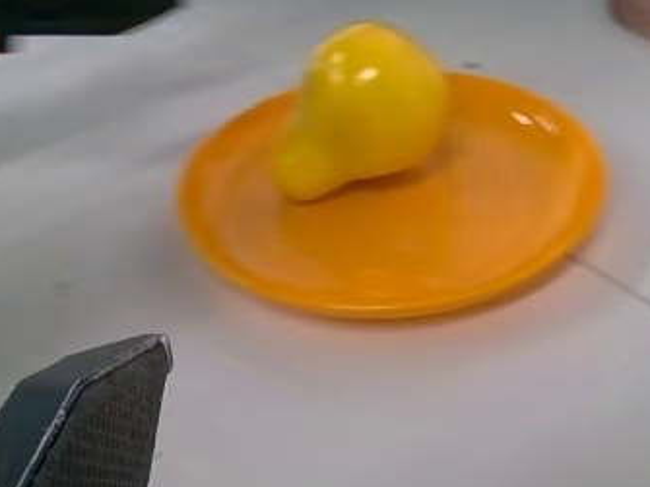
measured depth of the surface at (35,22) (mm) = 325
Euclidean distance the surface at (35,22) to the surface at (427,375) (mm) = 215
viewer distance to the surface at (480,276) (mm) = 307
